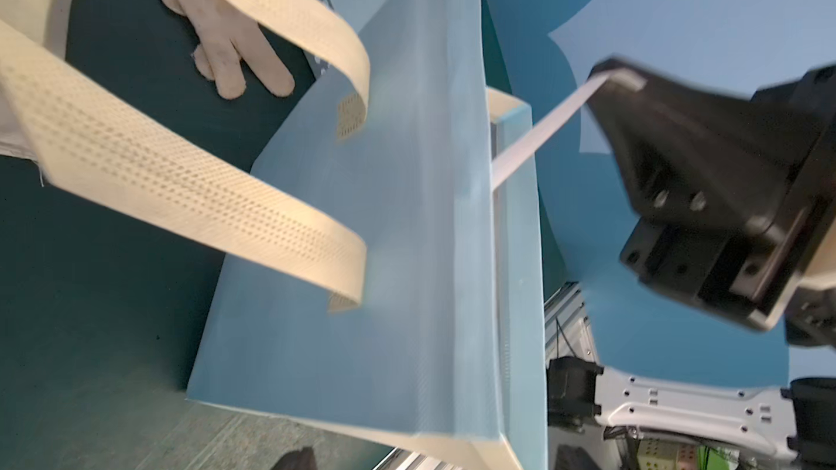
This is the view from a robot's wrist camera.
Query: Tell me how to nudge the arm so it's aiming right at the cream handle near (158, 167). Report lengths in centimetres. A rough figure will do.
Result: left: 8 cm, up: 6 cm
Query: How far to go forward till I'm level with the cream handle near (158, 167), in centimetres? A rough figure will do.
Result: 4 cm
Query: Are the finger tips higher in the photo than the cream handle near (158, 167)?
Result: no
